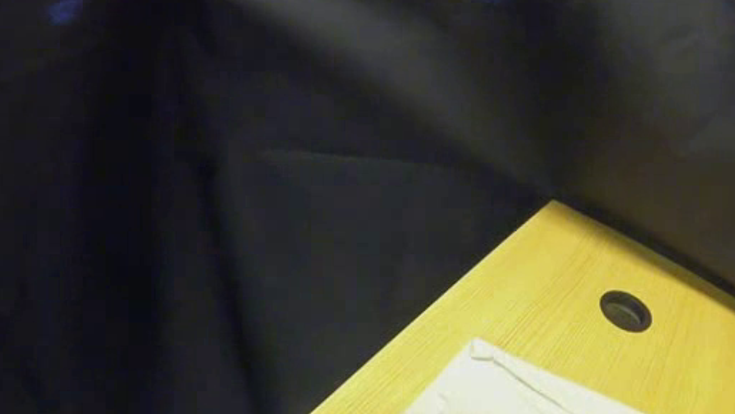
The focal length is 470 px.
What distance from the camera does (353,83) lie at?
0.499 meters

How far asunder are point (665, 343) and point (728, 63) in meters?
0.292

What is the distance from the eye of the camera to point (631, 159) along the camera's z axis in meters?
0.393

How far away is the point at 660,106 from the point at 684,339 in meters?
0.248

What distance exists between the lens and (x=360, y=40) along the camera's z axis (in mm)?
469

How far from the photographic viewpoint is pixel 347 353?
698mm

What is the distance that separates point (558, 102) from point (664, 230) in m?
0.191

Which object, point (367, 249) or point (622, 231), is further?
point (367, 249)

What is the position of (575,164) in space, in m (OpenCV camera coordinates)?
(0.210, -0.058, 0.439)

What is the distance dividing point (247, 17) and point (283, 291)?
43.7 centimetres

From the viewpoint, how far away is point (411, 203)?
0.559 meters

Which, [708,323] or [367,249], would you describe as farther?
[367,249]

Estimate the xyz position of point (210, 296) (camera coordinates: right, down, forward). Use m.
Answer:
(-0.227, 0.129, 0.614)

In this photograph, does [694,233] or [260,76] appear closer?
[694,233]

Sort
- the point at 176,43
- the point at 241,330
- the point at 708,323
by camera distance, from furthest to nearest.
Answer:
the point at 241,330 > the point at 176,43 > the point at 708,323

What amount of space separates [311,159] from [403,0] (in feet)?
0.802

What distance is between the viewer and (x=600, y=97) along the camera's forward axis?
380 mm

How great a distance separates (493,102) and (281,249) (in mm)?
370

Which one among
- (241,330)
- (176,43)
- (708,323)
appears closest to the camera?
(708,323)

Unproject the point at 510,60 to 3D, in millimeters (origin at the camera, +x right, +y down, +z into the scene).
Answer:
(127, -169, 415)

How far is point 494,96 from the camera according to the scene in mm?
444

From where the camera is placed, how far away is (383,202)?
57.3cm

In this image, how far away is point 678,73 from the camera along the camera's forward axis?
317 mm
